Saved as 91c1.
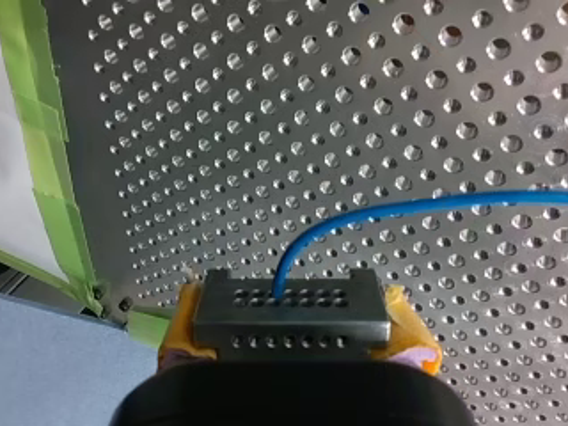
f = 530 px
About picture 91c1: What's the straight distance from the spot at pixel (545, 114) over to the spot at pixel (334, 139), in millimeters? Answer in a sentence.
Measured point to point, the spot at pixel (545, 114) and the spot at pixel (334, 139) are 100 mm apart.
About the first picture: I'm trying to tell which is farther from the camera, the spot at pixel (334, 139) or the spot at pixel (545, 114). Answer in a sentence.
Of the two, the spot at pixel (334, 139) and the spot at pixel (545, 114), the farther is the spot at pixel (334, 139).
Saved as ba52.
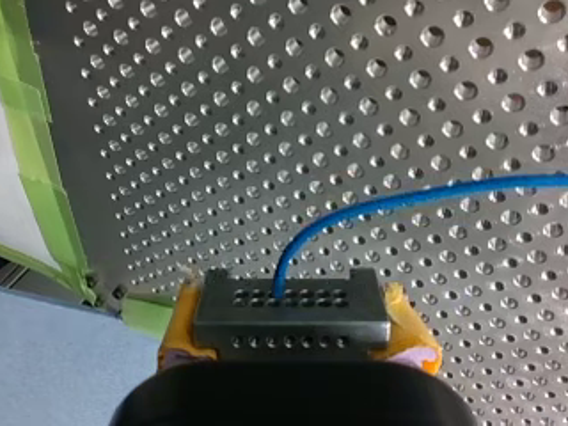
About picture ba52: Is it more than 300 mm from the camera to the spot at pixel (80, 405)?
Yes
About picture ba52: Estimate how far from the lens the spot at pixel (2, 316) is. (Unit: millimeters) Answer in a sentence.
The distance from the camera to the spot at pixel (2, 316) is 540 mm.
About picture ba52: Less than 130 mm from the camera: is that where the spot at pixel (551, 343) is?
No
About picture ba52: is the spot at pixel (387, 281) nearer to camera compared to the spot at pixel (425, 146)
No
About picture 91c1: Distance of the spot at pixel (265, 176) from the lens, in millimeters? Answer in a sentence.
The spot at pixel (265, 176) is at a depth of 320 mm.
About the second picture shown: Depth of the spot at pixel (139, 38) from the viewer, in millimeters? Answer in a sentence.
The spot at pixel (139, 38) lies at roughly 288 mm from the camera.
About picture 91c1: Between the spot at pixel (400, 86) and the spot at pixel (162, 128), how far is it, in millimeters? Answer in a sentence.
Taking depth into account, the spot at pixel (162, 128) and the spot at pixel (400, 86) are 153 mm apart.
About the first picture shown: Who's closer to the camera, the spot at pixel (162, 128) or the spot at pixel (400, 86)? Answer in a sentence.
Comparing the spot at pixel (162, 128) and the spot at pixel (400, 86), the smaller distance from the camera belongs to the spot at pixel (400, 86).
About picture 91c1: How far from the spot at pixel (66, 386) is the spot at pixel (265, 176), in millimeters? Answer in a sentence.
Taking depth into account, the spot at pixel (265, 176) and the spot at pixel (66, 386) are 415 mm apart.
